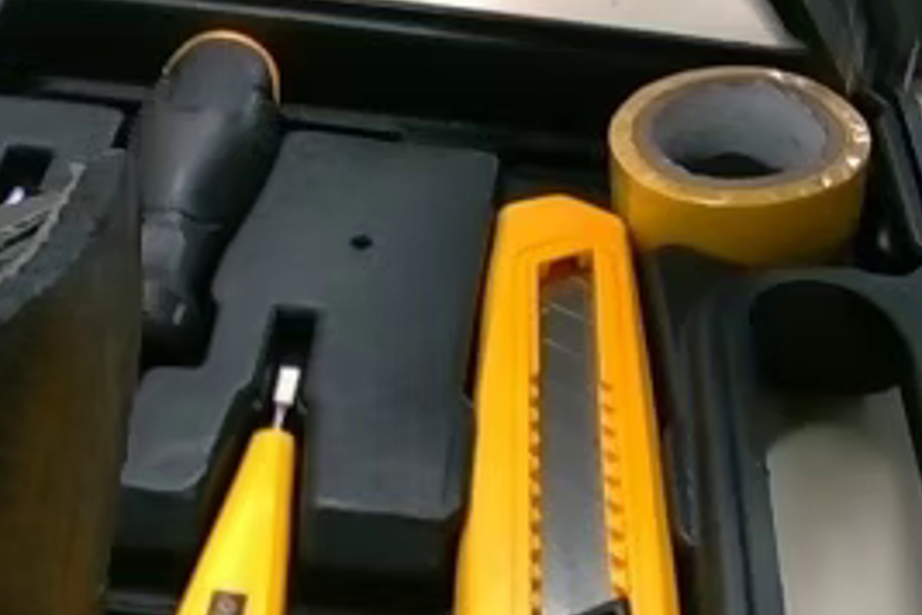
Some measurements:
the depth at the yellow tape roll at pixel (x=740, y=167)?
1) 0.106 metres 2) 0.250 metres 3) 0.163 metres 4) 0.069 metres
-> 2
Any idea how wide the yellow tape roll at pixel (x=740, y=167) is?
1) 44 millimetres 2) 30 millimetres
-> 1
